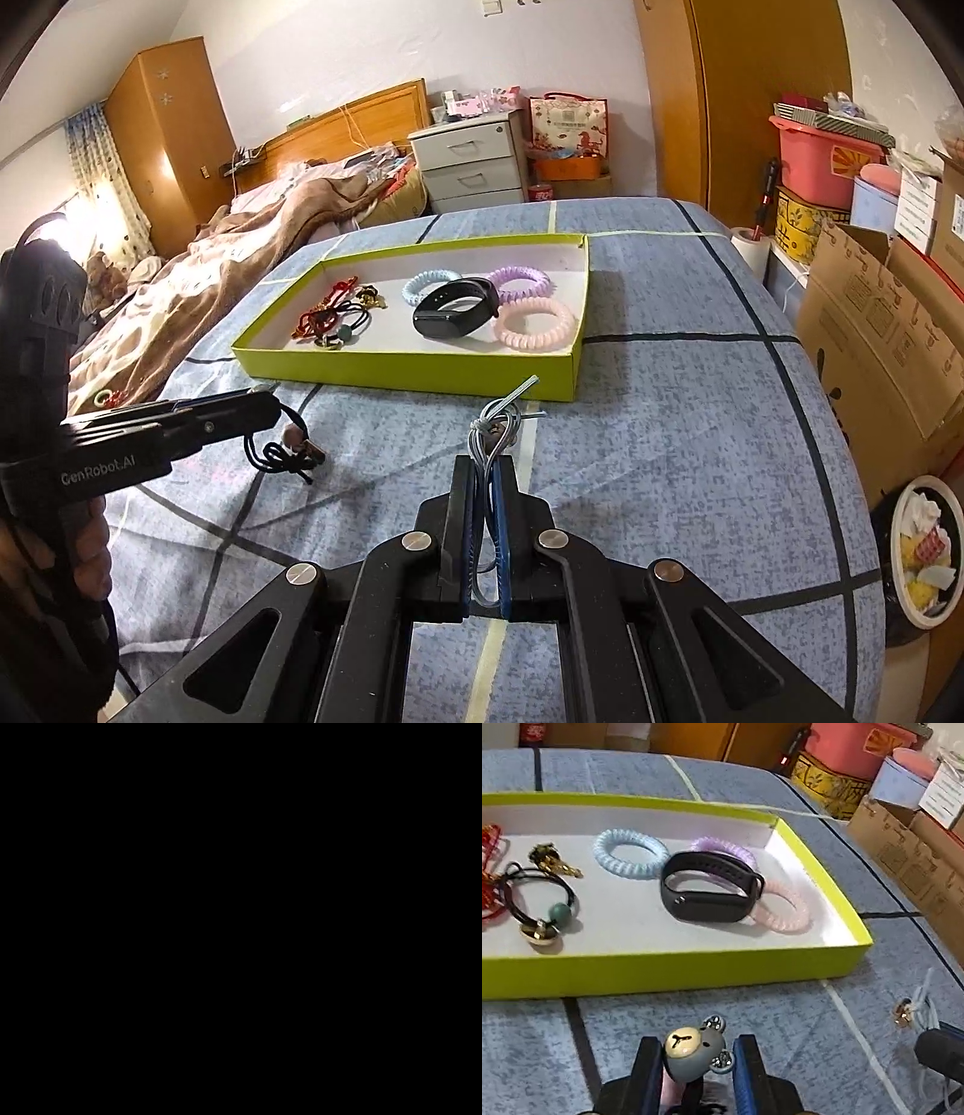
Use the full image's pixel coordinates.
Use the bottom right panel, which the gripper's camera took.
Which of the two, the yellow-green tray @ (607, 970) or the surface at (915, 753), is further from the camera?
(A) the yellow-green tray @ (607, 970)
(B) the surface at (915, 753)
-> B
Estimate the real-world distance between the yellow-green tray @ (607, 970) and the pink bin @ (861, 733).
(A) 513 millimeters
(B) 244 millimeters
(C) 1077 millimeters
(D) 2263 millimeters
-> C
The surface at (827, 741) from the surface at (915, 753), distance?
(A) 188 millimeters
(B) 377 millimeters
(C) 266 millimeters
-> C
Need to know the nearer one: the surface at (485, 904) or the pink bin @ (861, 733).
(A) the surface at (485, 904)
(B) the pink bin @ (861, 733)
-> A
Which has the larger distance to the camera, the surface at (822, 937) or the surface at (555, 1061)?
(A) the surface at (555, 1061)
(B) the surface at (822, 937)
-> B
Compared with the surface at (827, 741), is the surface at (524, 823) closer to the camera?
(A) Yes
(B) No
-> A
